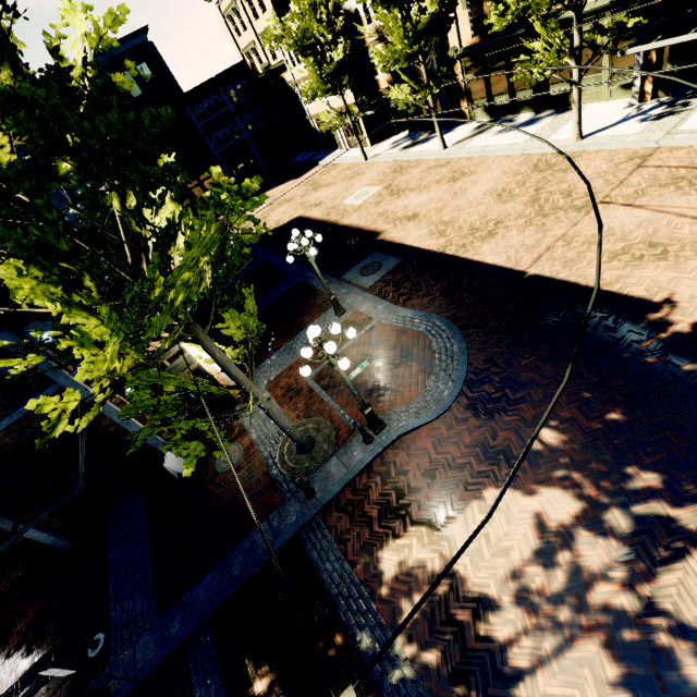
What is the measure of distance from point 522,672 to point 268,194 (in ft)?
117

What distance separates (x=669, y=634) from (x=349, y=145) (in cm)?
3501

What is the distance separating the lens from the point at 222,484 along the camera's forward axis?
10070mm

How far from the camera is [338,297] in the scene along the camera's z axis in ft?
47.7

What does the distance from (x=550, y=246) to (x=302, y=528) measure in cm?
1138

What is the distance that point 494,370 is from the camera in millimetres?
9094

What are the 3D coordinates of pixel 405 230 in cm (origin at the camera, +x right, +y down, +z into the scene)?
(272, -562, 1656)

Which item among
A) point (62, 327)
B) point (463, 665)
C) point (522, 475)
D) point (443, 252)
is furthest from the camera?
point (443, 252)

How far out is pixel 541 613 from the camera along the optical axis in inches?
218

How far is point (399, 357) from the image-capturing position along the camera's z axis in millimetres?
10750

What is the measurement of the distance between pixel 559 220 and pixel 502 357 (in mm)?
6550

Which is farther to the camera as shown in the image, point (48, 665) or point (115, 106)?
point (48, 665)

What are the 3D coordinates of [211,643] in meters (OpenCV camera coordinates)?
(-2.86, 6.16, 7.29)

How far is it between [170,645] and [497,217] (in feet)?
54.5

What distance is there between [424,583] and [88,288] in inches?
288

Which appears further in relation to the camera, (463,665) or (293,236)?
(293,236)

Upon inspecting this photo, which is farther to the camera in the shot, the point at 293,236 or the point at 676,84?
the point at 676,84

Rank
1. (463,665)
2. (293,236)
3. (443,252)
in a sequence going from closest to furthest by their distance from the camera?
(463,665), (293,236), (443,252)

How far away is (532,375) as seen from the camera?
337 inches

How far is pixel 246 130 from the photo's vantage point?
1522 inches

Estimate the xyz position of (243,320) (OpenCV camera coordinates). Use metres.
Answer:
(-2.69, -0.71, 8.91)

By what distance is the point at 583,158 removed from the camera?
14.5m

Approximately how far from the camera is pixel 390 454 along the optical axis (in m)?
8.62
